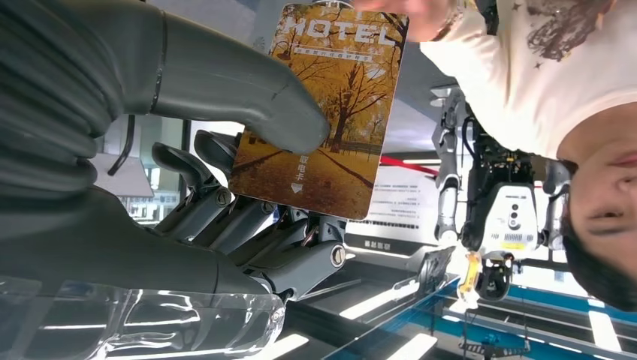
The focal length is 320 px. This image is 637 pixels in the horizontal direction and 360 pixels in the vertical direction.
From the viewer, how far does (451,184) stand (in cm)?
173.7

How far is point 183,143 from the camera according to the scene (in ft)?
12.685

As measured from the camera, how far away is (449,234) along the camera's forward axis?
5.619 ft

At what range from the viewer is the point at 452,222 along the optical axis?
1.717 m
